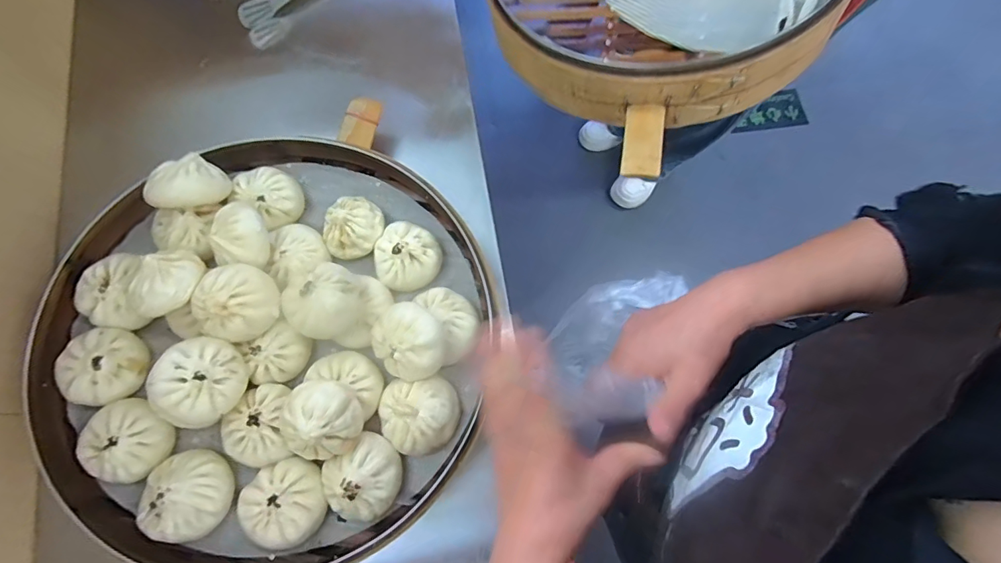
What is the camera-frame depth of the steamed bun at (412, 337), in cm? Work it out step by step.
Edges: (407, 301), (408, 381)
True size across the line of sight: about 8.8 cm
Apparent size = sqrt((408 - 407)^2 + (381 - 301)^2) = 80 px
Focal length: about 470 px
Distance from the camera = focal length * true size / apparent size = 470 * 8.8 / 80 = 51.7 cm
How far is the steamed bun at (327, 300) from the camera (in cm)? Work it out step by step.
Edges: (281, 304), (364, 304)
True size across the line of sight: about 9.3 cm
Apparent size = 364 - 281 = 83 px
Distance from the camera = focal length * true size / apparent size = 470 * 9.3 / 83 = 52.7 cm
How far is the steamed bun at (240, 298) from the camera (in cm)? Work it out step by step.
Edges: (190, 302), (280, 302)
True size across the line of sight: about 9.8 cm
Apparent size = 280 - 190 = 90 px
Distance from the camera = focal length * true size / apparent size = 470 * 9.8 / 90 = 51.2 cm
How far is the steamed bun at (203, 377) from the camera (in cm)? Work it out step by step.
Edges: (145, 383), (248, 383)
True size across the line of sight: about 10.6 cm
Apparent size = 248 - 145 = 103 px
Distance from the camera = focal length * true size / apparent size = 470 * 10.6 / 103 = 48.4 cm
